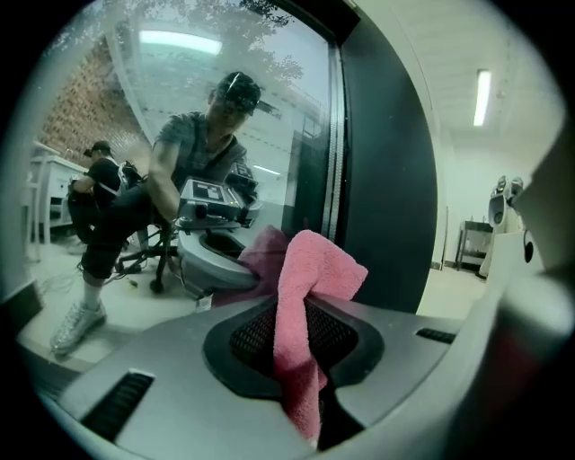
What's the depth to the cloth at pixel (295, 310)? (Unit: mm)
91 mm
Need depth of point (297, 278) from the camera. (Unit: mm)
99 mm
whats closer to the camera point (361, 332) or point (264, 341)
Point (361, 332)
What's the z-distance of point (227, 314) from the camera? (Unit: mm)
65 mm
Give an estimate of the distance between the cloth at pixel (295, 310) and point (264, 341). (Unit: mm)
32 mm
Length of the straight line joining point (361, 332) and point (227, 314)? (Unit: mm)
69 mm
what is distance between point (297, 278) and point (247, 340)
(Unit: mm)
54 mm
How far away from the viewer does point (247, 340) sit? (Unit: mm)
61 mm
